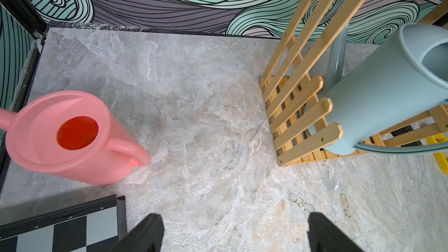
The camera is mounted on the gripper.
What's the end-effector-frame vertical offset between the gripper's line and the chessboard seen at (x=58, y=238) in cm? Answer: down: 13
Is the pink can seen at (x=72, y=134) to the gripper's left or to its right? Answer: left
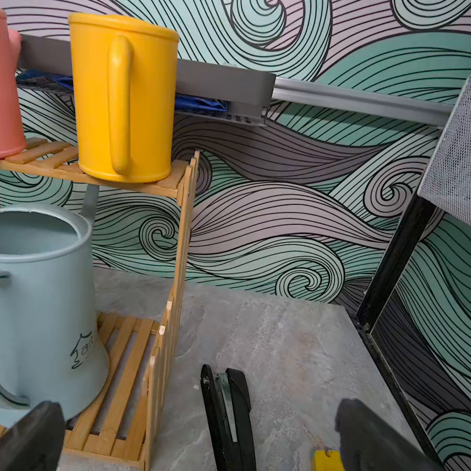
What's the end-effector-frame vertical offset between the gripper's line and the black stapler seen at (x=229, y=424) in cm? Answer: down: 25
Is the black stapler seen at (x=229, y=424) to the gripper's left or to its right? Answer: right
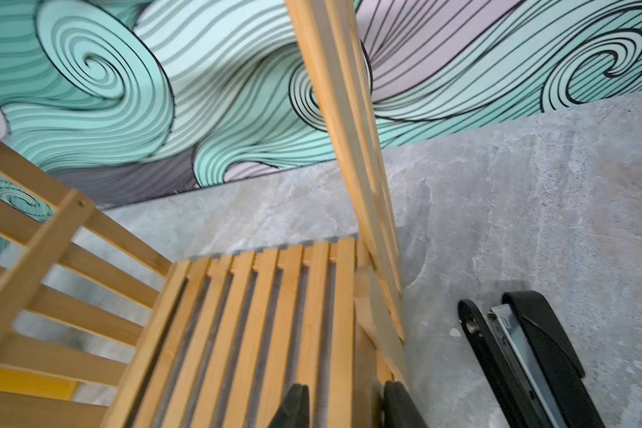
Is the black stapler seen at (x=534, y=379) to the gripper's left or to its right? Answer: right
